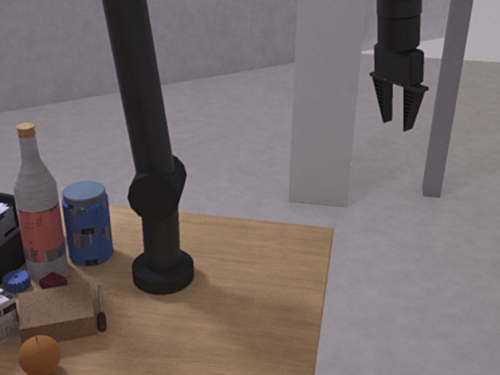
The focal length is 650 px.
Q1. How far away from the viewer does the jar at column 87, row 223 sit? Use m. Answer in JSON.
A1. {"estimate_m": 1.226}

Q2. I want to know how far the gear at column 16, row 281 is from the camera. Use m. Answer in JSON.
A2. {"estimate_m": 1.192}

Q3. whether pixel column 461, row 289 is farther from the viewer than the plug at column 54, row 280
Answer in JSON.
A3. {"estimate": true}

Q4. What's the distance to the box at column 57, row 313 from the camera position? Use m. Answer in JSON.
A4. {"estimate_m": 1.083}

Q5. Has pixel column 332, row 259 got more than 7 m of space between it and the camera? Answer in JSON.
A5. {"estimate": false}

